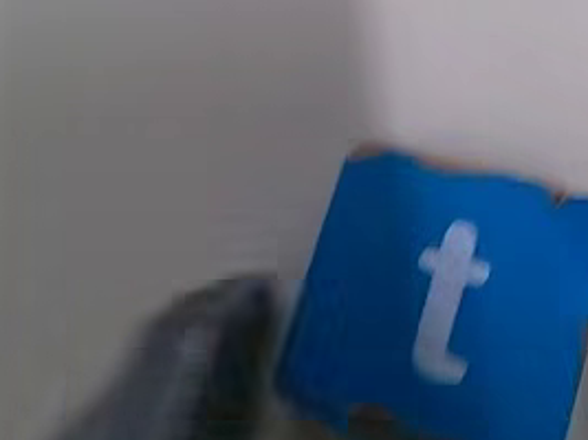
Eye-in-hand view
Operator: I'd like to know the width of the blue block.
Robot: 3.2 centimeters or so.
